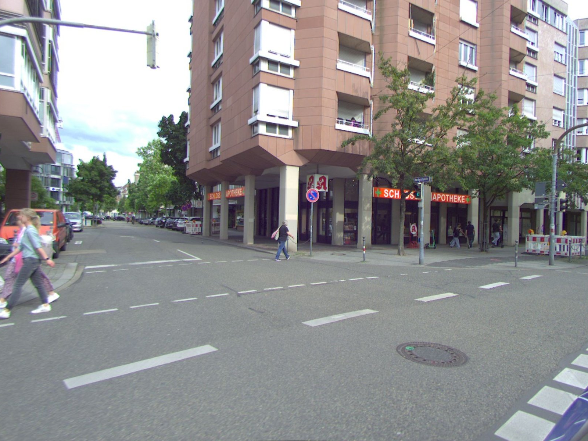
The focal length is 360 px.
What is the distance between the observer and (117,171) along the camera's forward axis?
52659mm

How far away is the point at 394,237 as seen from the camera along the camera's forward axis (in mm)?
25422

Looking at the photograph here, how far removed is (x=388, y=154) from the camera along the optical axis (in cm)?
1728

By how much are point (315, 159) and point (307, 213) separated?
814 cm

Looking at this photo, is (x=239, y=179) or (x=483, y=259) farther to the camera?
(x=239, y=179)

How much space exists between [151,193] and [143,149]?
25.5ft

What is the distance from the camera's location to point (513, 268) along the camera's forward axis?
540 inches

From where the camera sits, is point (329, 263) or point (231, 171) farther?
point (231, 171)

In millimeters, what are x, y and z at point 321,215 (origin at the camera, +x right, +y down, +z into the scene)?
(1901, -312, 25421)

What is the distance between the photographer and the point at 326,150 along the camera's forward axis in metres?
18.3

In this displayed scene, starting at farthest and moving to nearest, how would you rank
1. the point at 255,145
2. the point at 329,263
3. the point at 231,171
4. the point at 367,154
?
the point at 231,171, the point at 367,154, the point at 255,145, the point at 329,263

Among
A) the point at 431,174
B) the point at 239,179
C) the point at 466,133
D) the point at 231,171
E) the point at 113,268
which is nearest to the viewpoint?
the point at 113,268

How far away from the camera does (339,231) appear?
2313cm

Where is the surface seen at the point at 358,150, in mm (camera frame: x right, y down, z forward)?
(3388, -3529, 19026)

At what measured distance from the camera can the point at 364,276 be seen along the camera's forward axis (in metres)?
10.3

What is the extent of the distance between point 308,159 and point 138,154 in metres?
46.7

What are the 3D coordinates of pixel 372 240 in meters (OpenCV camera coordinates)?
(5.32, 1.32, 24.78)

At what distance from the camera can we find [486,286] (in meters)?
9.26

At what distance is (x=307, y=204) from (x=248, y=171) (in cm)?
591

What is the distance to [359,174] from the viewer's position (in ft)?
59.0

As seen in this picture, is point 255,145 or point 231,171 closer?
point 255,145

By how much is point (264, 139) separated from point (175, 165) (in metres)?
22.8

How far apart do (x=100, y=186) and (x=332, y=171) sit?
43686 mm
